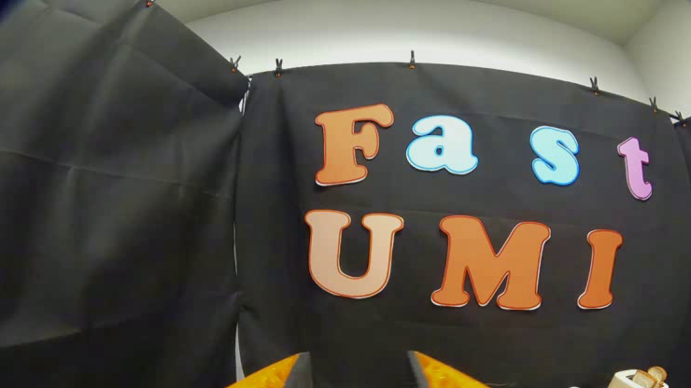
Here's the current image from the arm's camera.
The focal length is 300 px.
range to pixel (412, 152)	91.2 centimeters
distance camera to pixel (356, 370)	79.8 centimeters
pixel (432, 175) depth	87.6 centimeters
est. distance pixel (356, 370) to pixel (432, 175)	74.5 centimeters
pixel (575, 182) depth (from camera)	74.4 centimeters
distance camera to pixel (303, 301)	90.6 centimeters
